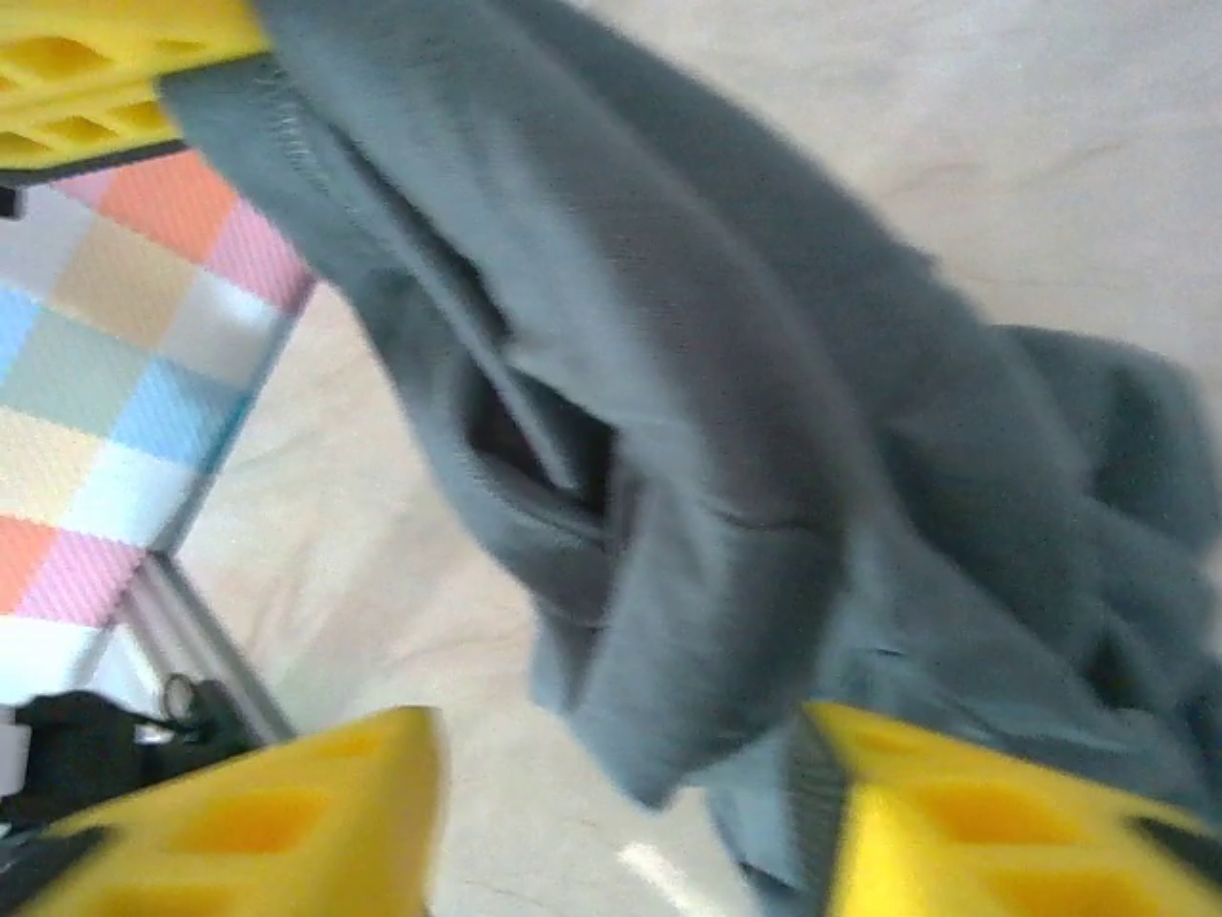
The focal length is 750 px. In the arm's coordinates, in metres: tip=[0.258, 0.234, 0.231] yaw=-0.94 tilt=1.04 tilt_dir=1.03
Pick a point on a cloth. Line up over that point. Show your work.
Cloth: at (770, 478)
Where the gripper would land: (965, 794)
Gap right in the image ≈ 0.020 m, after correcting for the viewing angle (in raw pixels, the point is left of the landing spot)
Gap up in the image ≈ 0.035 m
Image right, in the arm's axes = (cos(yaw), sin(yaw)) = (cos(-0.94), sin(-0.94)) = (0.590, -0.808)
Image up, in the arm's axes = (-sin(yaw), cos(yaw)) = (0.808, 0.590)
Move = gap right × image right + gap up × image up = 0.020 × (0.590, -0.808) + 0.035 × (0.808, 0.590) = (0.040, 0.004) m
New position = tip + move = (0.258, 0.234) + (0.040, 0.004) = (0.298, 0.238) m
Distance to move = √(0.040² + 0.004²) = 0.040 m
Lined up already (within 0.02 m)? 0.040 ≥ 0.02, so no
